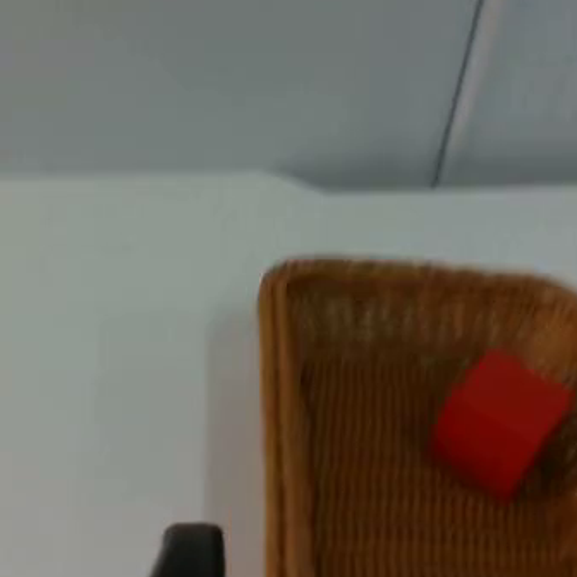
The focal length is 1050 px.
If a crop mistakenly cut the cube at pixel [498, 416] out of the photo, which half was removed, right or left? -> right
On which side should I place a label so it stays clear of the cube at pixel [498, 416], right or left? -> left
